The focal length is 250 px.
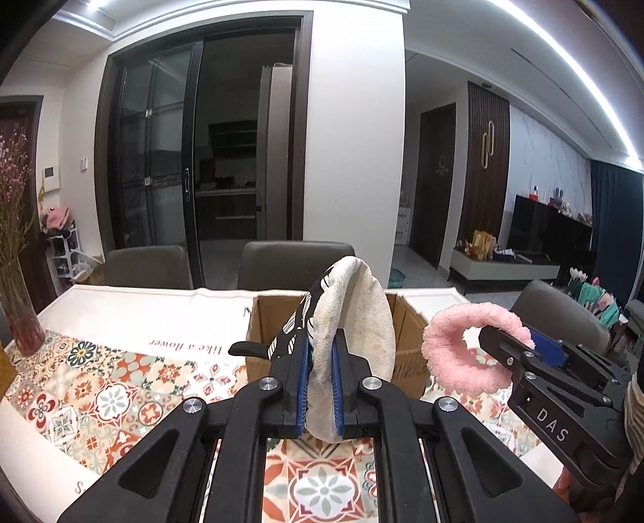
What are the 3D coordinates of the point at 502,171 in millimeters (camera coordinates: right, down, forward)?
(2090, -1163, 2080)

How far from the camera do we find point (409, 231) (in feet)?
11.844

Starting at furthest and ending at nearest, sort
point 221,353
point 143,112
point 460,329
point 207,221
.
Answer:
point 207,221, point 143,112, point 221,353, point 460,329

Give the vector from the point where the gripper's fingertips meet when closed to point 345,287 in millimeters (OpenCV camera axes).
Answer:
(13, -28, -5)

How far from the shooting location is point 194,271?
1620mm

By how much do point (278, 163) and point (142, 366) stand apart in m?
1.406

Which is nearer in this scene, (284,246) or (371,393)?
(371,393)

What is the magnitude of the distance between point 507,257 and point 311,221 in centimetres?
225.9

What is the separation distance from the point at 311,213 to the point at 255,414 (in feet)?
4.732

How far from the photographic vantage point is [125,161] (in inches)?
48.95

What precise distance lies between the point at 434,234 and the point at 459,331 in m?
3.186

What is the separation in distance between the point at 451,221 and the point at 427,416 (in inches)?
116.44

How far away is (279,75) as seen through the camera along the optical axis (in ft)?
4.039

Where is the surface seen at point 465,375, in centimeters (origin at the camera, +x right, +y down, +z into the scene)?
(9.7, 6.8, 13.4)

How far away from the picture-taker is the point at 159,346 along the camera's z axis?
1.435 feet

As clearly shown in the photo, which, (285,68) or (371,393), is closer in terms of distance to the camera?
(371,393)

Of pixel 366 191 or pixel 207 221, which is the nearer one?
pixel 366 191

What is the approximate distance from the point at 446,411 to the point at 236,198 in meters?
3.481

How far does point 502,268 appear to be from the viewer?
2.137m

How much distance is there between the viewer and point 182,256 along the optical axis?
70.8 cm

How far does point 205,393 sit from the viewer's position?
0.352 metres

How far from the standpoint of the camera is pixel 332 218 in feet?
4.815

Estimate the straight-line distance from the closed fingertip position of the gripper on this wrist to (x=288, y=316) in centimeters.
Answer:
26.0

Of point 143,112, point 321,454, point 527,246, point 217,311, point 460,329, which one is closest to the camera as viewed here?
point 460,329

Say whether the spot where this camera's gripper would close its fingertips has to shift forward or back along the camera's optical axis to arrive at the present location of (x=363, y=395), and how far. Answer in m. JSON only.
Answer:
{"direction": "back", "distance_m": 0.058}

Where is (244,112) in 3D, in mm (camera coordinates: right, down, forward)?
(-1050, -2250, 2819)

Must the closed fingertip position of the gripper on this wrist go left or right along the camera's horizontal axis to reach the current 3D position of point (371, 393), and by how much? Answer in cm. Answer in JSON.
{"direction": "right", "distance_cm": 1.7}
